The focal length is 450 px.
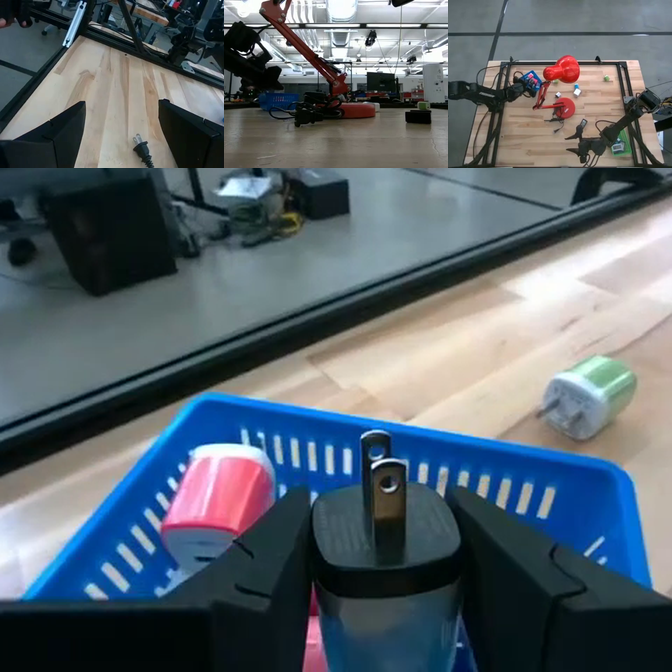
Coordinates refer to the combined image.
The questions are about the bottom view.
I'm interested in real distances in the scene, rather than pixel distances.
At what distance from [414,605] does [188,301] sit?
2403mm

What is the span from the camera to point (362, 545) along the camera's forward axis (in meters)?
0.083

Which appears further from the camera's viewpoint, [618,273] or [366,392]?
[618,273]

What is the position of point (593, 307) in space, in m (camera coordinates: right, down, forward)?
(0.185, -0.081, 0.322)

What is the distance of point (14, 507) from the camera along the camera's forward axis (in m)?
0.218

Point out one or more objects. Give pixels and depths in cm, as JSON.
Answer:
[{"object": "blue basket", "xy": [562, 489], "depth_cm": 14.6}, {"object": "dark plug adapter", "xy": [384, 535], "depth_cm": 8.4}]

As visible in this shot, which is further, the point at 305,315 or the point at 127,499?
the point at 305,315

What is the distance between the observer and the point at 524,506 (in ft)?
0.526

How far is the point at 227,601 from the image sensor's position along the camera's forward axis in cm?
5.7

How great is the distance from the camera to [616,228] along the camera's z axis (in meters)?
0.428

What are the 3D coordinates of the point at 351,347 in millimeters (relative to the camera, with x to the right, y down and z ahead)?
(10, -48, 302)

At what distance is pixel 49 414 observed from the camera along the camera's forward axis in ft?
0.787

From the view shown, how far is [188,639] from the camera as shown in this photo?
0.116ft

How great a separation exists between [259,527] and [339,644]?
28 millimetres

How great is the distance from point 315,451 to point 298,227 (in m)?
3.040

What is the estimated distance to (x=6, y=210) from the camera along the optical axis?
2524 mm

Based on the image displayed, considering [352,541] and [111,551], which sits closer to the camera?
[352,541]
